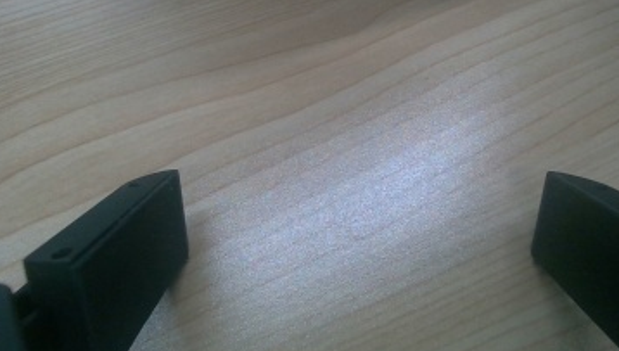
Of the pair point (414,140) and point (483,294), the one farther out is point (414,140).
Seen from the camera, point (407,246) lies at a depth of 13.6 centimetres.
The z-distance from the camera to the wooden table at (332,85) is 16.5 centimetres.
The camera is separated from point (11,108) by 17.1 centimetres.
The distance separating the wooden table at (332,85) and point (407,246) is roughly 7.6 centimetres.
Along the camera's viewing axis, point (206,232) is 12.9 centimetres out.
